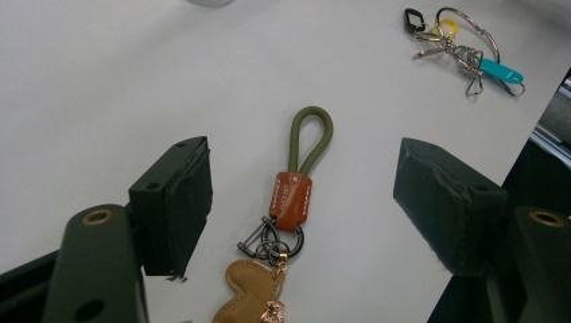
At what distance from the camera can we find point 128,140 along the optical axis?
206mm

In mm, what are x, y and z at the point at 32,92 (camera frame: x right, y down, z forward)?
(-184, -51, 211)

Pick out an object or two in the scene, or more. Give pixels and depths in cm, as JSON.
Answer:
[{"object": "keychain", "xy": [290, 222], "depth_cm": 18.8}]

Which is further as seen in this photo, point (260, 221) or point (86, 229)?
point (260, 221)

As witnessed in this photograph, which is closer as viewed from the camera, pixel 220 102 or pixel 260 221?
pixel 260 221

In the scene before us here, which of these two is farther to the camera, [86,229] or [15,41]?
[15,41]

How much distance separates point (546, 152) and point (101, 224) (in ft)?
1.649

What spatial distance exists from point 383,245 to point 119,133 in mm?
202

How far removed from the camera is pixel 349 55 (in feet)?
0.930

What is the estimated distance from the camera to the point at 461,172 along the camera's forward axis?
8.1 cm

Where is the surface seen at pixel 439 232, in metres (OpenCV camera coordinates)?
(0.043, 0.020, 0.081)

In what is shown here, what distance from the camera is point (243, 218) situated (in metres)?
0.195

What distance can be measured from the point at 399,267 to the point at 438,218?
0.133 m

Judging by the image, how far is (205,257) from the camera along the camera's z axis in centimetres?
18.0

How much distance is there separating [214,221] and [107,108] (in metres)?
0.119

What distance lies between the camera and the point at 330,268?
0.190 m

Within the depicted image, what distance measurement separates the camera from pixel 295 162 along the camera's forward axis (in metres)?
0.214

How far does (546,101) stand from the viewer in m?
0.303
